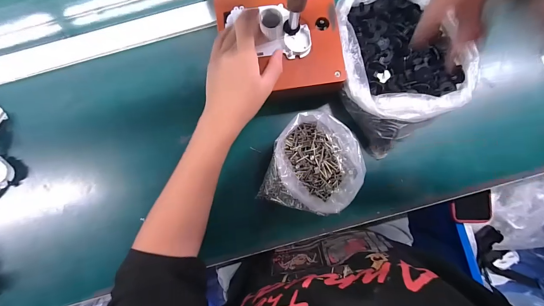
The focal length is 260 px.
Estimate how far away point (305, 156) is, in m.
0.296
